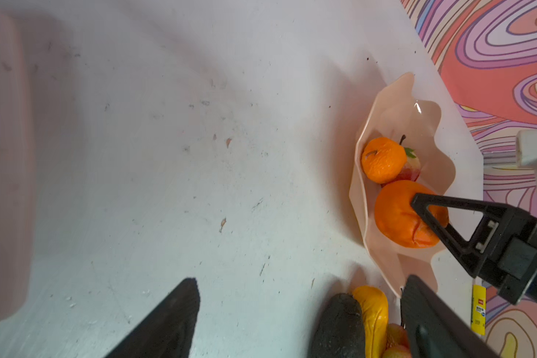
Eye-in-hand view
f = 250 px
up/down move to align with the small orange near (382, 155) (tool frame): 4.4 cm down
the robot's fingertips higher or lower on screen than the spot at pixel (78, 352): higher
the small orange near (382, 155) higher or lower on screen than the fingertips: higher
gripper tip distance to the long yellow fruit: 22.0 cm
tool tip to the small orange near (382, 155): 23.0 cm
